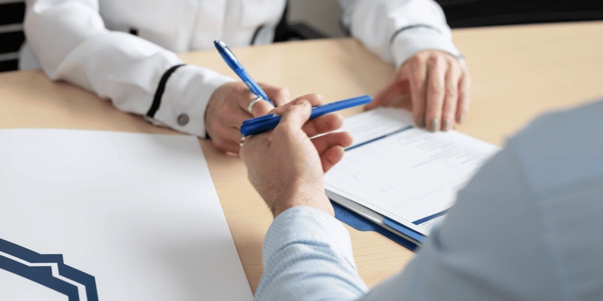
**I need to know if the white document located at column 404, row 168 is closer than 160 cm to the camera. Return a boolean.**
true

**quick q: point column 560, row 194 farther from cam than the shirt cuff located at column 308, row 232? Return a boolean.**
false

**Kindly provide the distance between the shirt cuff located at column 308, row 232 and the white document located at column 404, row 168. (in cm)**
27 cm

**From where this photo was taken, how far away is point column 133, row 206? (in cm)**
93 cm

